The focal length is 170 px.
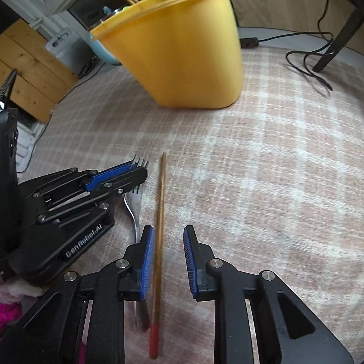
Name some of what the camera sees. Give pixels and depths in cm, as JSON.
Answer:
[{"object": "chopstick", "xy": [159, 224], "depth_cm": 15.7}]

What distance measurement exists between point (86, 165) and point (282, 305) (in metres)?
0.285

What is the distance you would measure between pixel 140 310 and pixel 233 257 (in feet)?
0.334

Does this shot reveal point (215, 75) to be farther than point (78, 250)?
Yes

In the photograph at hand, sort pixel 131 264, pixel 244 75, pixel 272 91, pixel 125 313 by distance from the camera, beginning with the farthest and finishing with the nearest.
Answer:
1. pixel 244 75
2. pixel 272 91
3. pixel 125 313
4. pixel 131 264

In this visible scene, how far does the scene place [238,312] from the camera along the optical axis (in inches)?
1.80

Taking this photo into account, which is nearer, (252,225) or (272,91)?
(252,225)

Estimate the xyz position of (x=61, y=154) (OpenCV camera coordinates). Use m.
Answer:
(-0.250, -0.060, 0.295)

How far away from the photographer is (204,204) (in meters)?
0.152

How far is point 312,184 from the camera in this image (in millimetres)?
121

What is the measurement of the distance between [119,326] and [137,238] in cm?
12.5

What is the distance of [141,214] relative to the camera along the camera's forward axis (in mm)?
172

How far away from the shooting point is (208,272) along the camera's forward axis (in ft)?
0.237

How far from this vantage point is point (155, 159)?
7.54 inches

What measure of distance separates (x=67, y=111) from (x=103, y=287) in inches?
20.35

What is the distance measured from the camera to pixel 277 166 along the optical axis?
0.140 metres

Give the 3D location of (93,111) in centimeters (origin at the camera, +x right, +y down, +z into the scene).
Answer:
(-18.1, -15.0, 30.6)

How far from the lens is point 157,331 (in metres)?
0.116
